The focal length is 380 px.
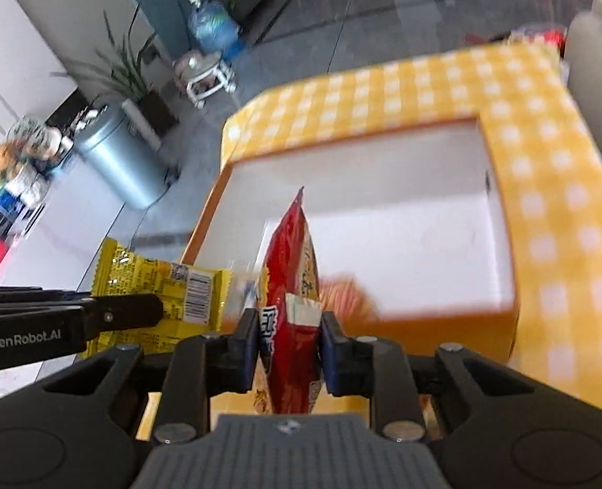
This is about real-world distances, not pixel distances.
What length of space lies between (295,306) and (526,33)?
1.055 metres

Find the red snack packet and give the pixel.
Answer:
[295, 251]

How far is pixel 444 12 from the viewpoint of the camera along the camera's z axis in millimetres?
1672

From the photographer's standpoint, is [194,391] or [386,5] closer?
[194,391]

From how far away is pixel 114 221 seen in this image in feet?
5.120

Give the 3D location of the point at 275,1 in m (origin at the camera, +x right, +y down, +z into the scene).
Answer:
(-0.205, -2.076, 2.882)

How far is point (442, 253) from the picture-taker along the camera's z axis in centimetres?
39.2

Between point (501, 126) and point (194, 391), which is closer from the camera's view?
point (194, 391)

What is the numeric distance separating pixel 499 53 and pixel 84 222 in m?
1.525

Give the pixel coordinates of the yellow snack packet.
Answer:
(171, 277)

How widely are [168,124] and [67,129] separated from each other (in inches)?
21.43

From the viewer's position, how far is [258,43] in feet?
7.578

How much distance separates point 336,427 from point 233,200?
41.7cm

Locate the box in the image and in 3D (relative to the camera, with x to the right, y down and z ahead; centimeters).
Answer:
[400,169], at (10.8, -8.0, 40.8)

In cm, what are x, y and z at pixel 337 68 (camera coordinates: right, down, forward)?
(16.9, -80.1, 165.2)

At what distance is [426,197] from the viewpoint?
433mm

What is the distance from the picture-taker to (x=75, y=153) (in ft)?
4.627

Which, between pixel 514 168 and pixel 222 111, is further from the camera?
pixel 222 111

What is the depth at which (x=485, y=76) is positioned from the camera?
54.3 cm

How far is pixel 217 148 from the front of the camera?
5.167 feet
